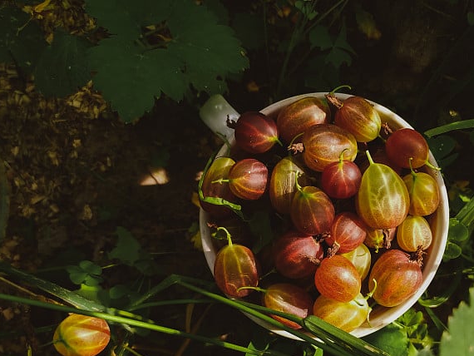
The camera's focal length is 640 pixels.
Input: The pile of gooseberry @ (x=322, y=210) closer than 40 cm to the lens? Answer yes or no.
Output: Yes.
